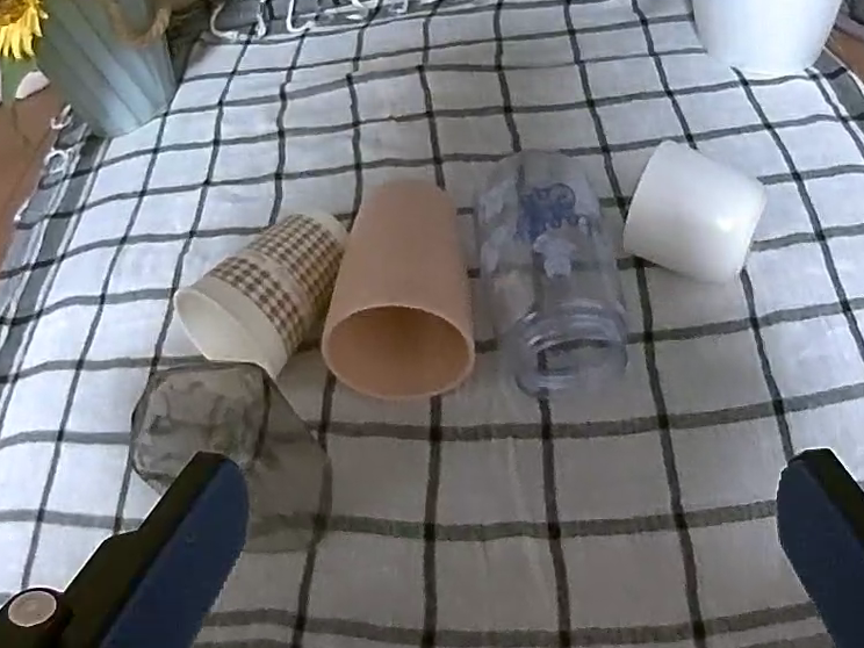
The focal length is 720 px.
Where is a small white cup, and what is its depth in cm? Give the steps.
Location: (696, 209)
Endpoints: (634, 190), (753, 237)
Apparent size = sqrt((753 - 634)^2 + (237 - 190)^2) = 128 px
Actual size ≈ 6.7 cm
Distance = focal length * actual size / apparent size = 720 * 6.7 / 128 = 37.7 cm
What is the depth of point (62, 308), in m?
0.435
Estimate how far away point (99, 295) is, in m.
0.440
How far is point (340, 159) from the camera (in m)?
0.503
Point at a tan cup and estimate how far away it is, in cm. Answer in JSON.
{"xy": [400, 294], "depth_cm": 32.4}
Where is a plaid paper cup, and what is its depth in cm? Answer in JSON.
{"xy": [260, 290], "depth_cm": 35.0}
